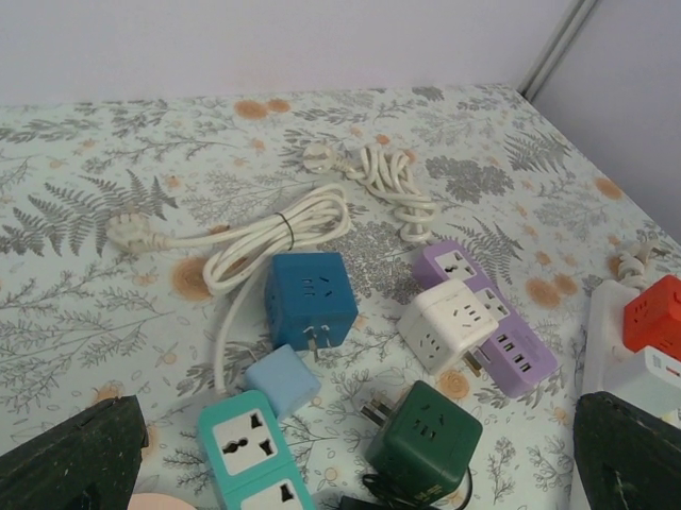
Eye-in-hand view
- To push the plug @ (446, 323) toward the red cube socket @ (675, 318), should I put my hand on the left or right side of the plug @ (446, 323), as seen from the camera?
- Left.
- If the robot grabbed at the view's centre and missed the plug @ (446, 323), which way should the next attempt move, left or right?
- Right.
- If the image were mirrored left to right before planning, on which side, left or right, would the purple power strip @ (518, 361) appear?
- Left.
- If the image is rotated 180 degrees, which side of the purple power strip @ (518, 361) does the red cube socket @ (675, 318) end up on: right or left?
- Left.
